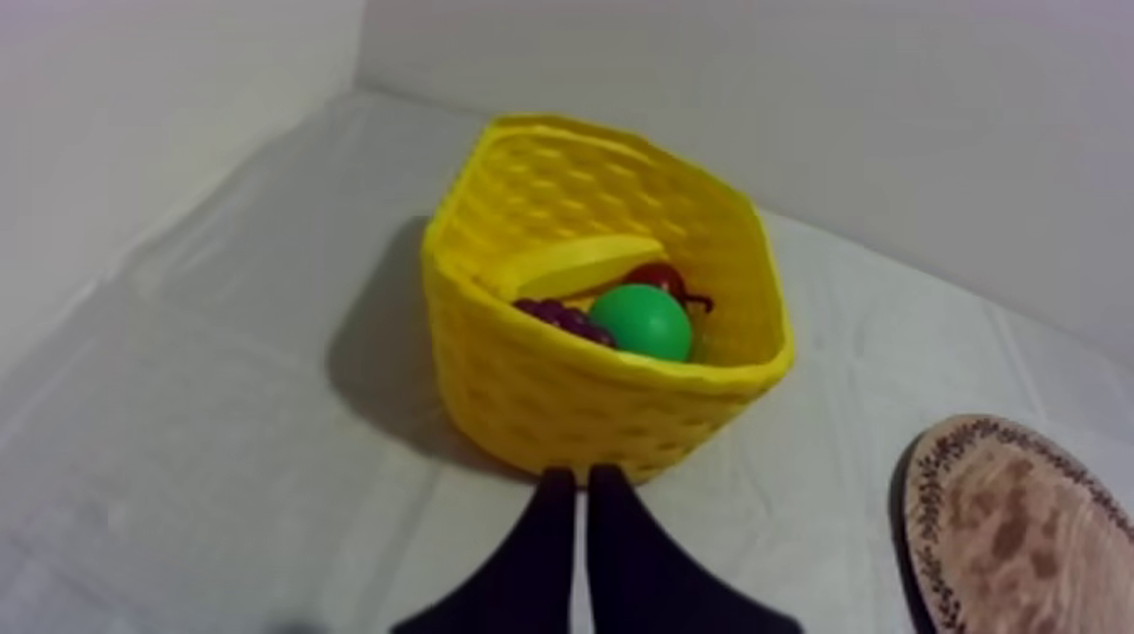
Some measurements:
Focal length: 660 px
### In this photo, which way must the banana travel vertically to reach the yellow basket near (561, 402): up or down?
Down.

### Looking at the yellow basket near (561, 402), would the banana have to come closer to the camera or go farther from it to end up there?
Closer.

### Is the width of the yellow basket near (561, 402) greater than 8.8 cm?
Yep.

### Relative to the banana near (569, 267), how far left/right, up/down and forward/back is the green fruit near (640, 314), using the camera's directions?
3.8 cm right / 3.2 cm down / 7.8 cm back.

